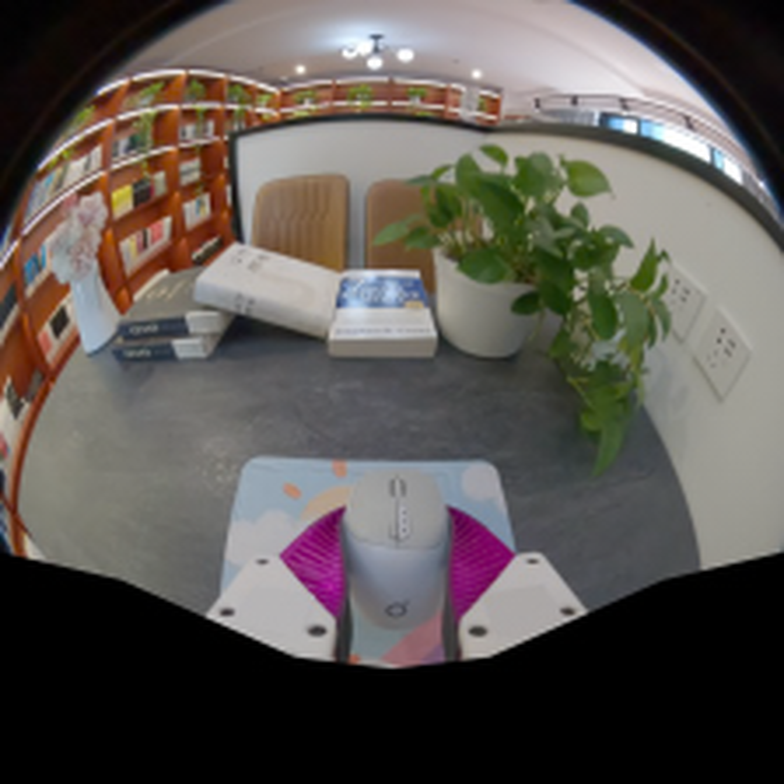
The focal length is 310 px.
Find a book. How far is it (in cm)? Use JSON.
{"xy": [376, 313], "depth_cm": 42.2}
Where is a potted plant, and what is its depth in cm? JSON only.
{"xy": [505, 250], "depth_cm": 25.9}
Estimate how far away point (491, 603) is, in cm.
7.1
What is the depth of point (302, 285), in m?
0.43
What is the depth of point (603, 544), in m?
0.23
